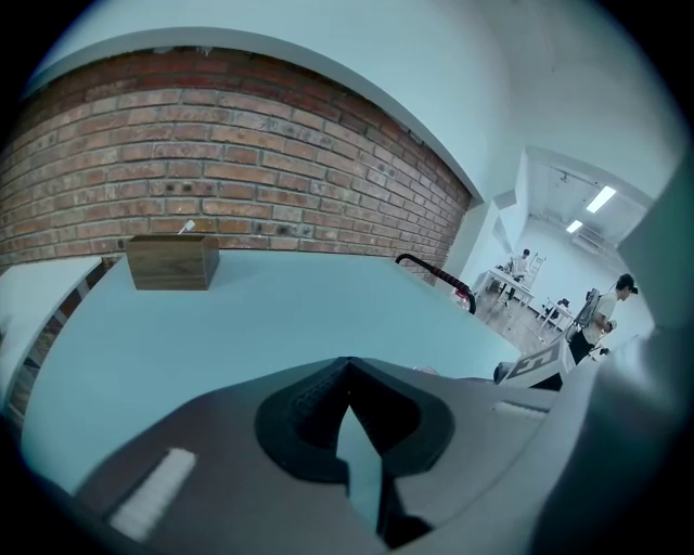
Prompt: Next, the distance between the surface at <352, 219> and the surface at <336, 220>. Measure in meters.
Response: 0.083

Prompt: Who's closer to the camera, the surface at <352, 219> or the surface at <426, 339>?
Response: surface at <426, 339>

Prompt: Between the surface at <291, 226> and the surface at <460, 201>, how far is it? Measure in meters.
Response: 1.338

